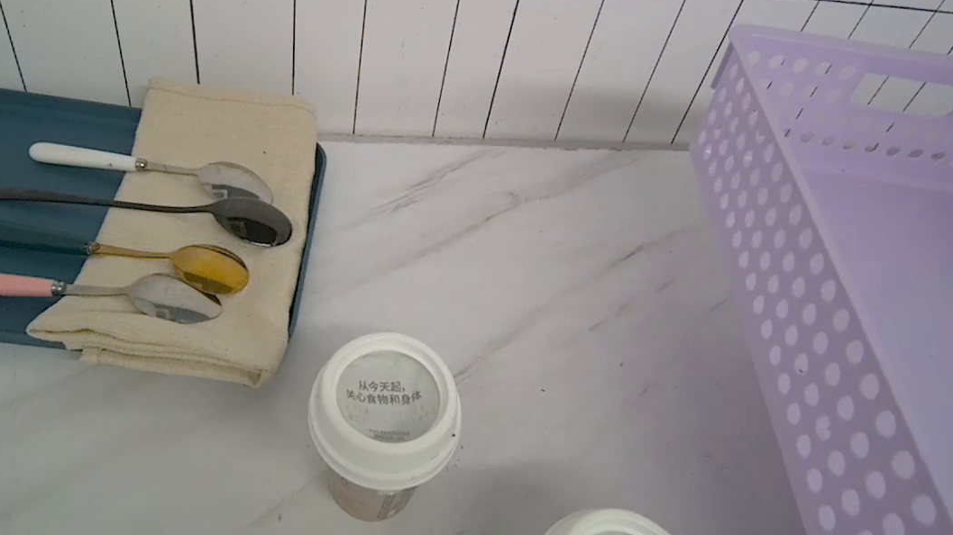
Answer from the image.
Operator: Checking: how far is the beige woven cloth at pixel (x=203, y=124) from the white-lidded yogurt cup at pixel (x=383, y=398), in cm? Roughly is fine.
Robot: About 28 cm.
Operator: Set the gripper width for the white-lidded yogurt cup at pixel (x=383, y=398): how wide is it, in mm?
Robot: About 72 mm.
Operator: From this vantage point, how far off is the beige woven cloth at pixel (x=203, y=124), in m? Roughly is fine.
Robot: About 0.47 m.
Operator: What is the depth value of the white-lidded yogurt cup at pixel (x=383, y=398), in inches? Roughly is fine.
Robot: About 11 in.
